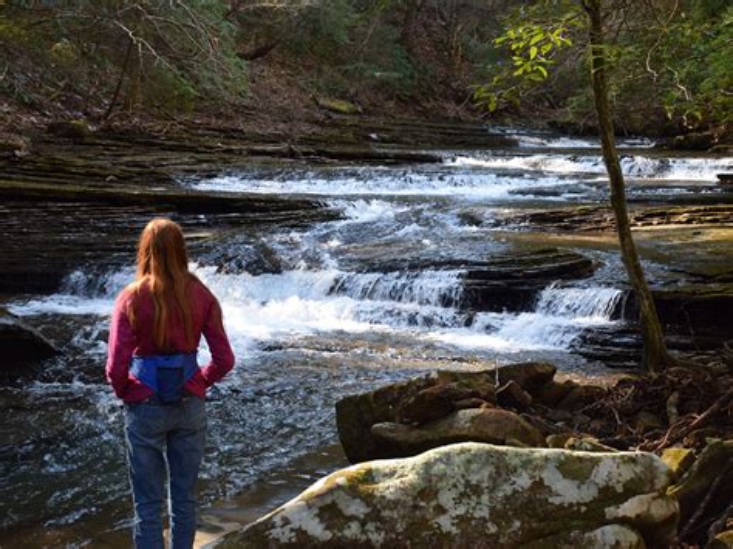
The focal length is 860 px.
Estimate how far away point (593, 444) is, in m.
4.55
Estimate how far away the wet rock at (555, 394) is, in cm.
653.5
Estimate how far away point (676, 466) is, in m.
4.56
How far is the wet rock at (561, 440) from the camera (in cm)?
510.5
